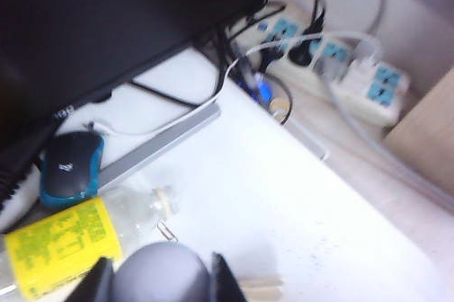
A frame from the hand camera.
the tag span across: 5.6 centimeters
